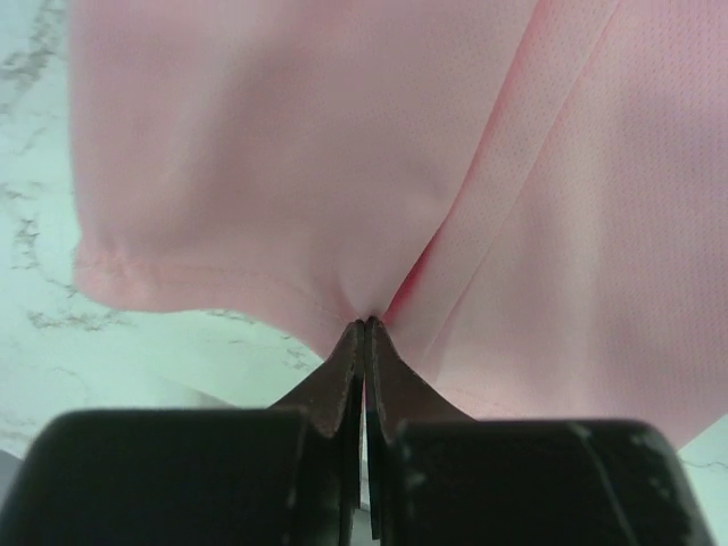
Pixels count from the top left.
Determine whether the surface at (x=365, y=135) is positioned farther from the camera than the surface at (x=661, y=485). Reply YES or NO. YES.
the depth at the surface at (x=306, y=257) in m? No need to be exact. Approximately 0.16 m.
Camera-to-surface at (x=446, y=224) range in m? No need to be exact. Approximately 0.14 m.
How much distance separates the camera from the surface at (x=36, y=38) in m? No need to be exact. Approximately 0.15 m.
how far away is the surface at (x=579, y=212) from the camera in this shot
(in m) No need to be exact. Approximately 0.12 m.
